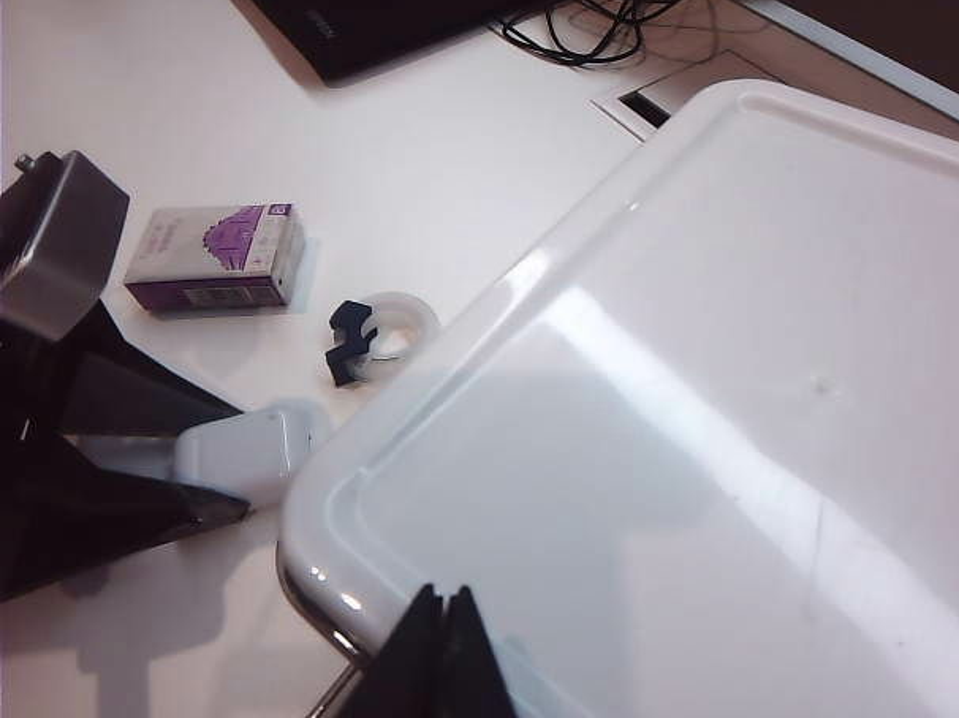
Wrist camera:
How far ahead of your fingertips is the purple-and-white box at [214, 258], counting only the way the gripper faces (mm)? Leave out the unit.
259
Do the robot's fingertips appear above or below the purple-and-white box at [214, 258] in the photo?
below
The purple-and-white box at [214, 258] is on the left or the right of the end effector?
left
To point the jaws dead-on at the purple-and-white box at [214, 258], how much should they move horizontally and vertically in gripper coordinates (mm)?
left by 145; down by 72
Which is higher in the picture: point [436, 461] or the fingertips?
point [436, 461]
